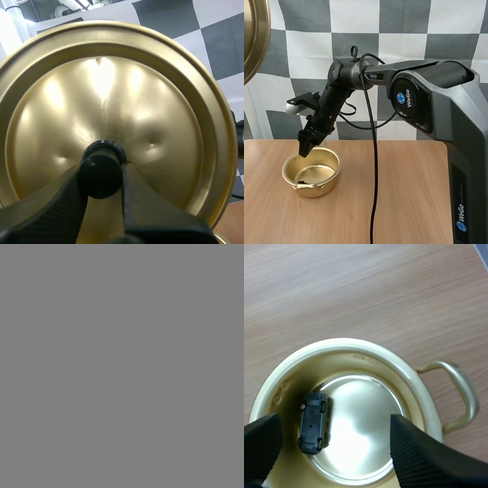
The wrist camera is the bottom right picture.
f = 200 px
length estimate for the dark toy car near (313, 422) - 66 mm
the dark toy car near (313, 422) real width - 28 mm
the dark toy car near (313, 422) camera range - 216 mm
